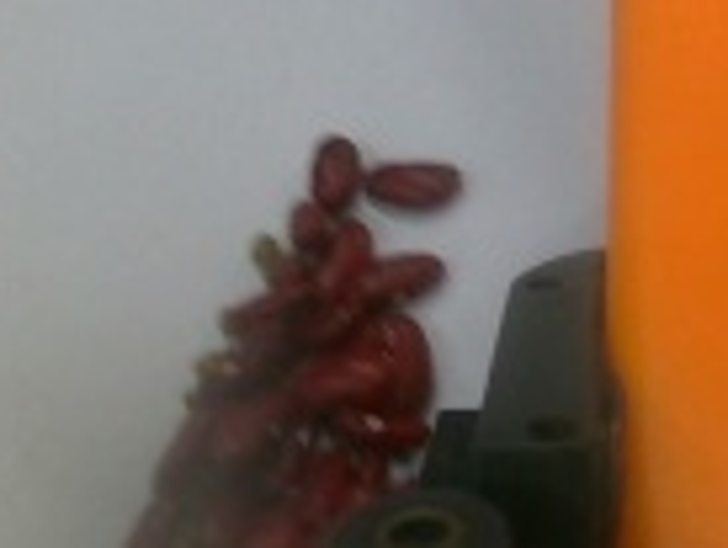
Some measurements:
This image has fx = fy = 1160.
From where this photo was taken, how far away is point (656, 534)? About 78 millimeters
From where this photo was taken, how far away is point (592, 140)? About 193 millimeters
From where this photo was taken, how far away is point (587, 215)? About 185 millimeters
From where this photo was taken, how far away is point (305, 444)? About 176 millimeters
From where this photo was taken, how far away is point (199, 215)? About 208 millimeters
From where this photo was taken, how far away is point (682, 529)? About 77 millimeters
